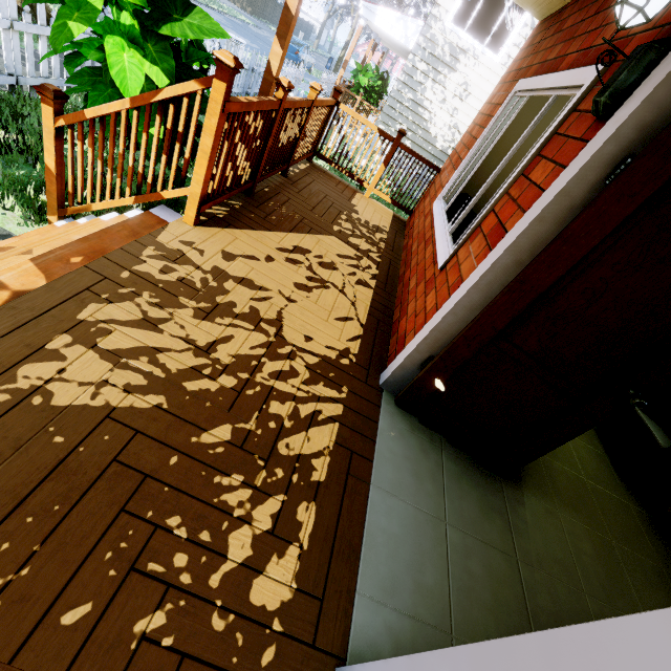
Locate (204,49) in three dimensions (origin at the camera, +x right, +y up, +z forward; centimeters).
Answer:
(-129, 283, 332)

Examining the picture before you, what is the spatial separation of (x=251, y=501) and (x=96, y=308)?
129 centimetres

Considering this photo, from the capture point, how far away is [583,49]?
7.45ft

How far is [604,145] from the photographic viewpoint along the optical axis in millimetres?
1398

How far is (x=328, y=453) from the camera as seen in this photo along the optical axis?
1.84 m

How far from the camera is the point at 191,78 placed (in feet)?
9.24

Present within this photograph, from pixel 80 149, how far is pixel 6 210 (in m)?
1.07

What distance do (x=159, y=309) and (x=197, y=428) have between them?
2.61ft

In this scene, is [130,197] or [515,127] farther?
[515,127]

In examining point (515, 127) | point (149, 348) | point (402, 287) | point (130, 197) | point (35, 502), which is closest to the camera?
point (35, 502)

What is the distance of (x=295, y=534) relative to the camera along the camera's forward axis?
148 cm

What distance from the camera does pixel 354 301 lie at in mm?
3090

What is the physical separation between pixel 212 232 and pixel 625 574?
3921 mm

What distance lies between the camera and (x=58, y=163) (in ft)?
8.73

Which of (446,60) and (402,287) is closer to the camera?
(402,287)

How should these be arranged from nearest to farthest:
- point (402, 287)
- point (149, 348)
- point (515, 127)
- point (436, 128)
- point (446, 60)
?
1. point (149, 348)
2. point (402, 287)
3. point (515, 127)
4. point (446, 60)
5. point (436, 128)

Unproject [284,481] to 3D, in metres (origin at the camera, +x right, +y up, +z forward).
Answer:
(-0.24, -0.70, 1.61)

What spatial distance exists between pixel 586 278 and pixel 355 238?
284cm

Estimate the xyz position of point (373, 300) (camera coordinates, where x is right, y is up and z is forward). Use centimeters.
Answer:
(37, 34, 327)

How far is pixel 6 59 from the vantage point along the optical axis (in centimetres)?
406

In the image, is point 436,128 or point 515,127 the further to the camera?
point 436,128

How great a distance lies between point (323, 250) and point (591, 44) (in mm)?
2443

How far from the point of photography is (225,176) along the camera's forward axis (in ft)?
9.36
